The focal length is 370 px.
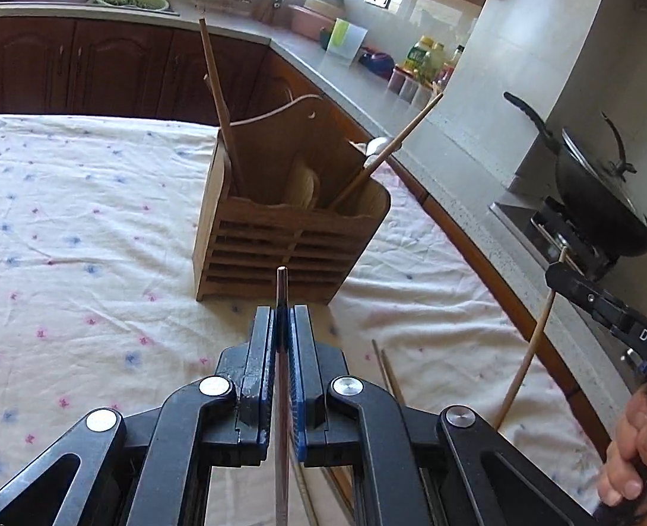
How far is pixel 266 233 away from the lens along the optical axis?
0.942ft

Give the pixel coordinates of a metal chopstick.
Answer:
[282,427]

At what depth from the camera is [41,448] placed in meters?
0.167

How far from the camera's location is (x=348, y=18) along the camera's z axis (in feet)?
5.296

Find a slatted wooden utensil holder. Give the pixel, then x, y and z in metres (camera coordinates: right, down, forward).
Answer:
[289,242], at (-0.028, -0.017, 0.303)

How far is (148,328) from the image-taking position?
27.6cm

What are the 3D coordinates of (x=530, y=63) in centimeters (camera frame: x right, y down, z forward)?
(54.5, -47.6, 71.6)

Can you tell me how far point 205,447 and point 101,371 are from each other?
0.732ft

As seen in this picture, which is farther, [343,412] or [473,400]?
[473,400]

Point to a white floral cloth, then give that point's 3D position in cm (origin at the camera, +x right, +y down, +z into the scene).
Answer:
(28, 248), at (-27.4, -0.6, 26.2)

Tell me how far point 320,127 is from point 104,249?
0.234 metres

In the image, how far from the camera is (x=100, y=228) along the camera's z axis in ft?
1.057

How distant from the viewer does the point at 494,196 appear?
0.733m

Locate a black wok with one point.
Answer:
(592, 200)

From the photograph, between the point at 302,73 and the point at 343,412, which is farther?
the point at 302,73

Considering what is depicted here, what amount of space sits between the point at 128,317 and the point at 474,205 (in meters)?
0.590

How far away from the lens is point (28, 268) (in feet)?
0.822

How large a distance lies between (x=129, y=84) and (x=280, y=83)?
1.788ft

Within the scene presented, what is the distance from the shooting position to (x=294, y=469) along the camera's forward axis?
0.245 m

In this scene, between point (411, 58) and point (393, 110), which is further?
point (411, 58)

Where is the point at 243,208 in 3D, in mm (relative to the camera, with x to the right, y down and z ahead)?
(-59, -40, 261)
